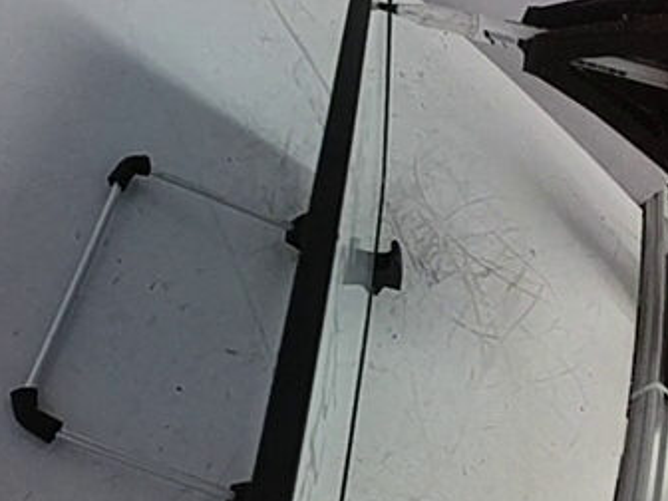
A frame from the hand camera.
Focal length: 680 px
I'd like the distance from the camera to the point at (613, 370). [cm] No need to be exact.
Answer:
About 51 centimeters.
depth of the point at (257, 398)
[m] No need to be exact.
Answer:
Looks like 0.32 meters.
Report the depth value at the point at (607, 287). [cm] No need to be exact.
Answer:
Estimated at 57 centimeters.
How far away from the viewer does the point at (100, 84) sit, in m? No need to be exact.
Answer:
0.37 meters or so.
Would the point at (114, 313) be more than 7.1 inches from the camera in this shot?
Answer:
Yes.
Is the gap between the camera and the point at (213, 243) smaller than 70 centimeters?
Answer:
Yes.
